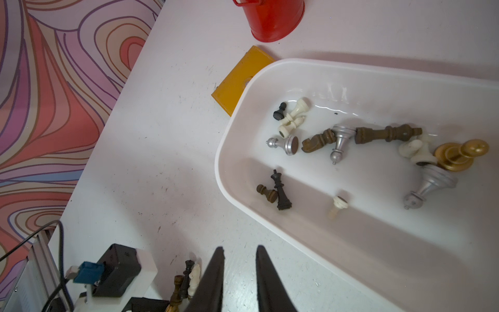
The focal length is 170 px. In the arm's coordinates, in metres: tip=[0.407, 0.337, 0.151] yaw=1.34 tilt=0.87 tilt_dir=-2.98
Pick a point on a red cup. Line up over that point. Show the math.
Red cup: pixel (274, 16)
Where the gripper would land: (287, 235)
Error right in the image ≈ 0.009 m (as if seen from straight overhead; perspective puts the point's pixel left of the landing spot)
Error up in the image ≈ 0.292 m
Image right, in the arm's axes = (cos(yaw), sin(yaw)) = (cos(1.34), sin(1.34)) = (0.229, 0.973)
Image up, in the arm's axes = (-sin(yaw), cos(yaw)) = (-0.973, 0.229)
Move = error right * image right + error up * image up = 0.009 * (0.229, 0.973) + 0.292 * (-0.973, 0.229) = (-0.282, 0.076) m
Goal = tip + move = (0.407, 0.337) + (-0.282, 0.076) = (0.125, 0.413) m
Length of the move = sqrt((-0.282)^2 + 0.076^2) = 0.292 m
Lined up before the move (within 0.02 m)? 0.292 >= 0.02, so no
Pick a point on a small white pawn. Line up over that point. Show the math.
Small white pawn: pixel (284, 130)
Where the gripper would land: (287, 235)
Error right in the image ≈ 0.009 m
Error up in the image ≈ 0.124 m
Image right, in the arm's axes = (cos(yaw), sin(yaw)) = (cos(1.34), sin(1.34)) = (0.229, 0.973)
Image up, in the arm's axes = (-sin(yaw), cos(yaw)) = (-0.973, 0.229)
Move = error right * image right + error up * image up = 0.009 * (0.229, 0.973) + 0.124 * (-0.973, 0.229) = (-0.119, 0.037) m
Goal = tip + move = (0.407, 0.337) + (-0.119, 0.037) = (0.288, 0.374) m
Length of the move = sqrt((-0.119)^2 + 0.037^2) = 0.125 m
Lined up before the move (within 0.02 m)? 0.125 >= 0.02, so no
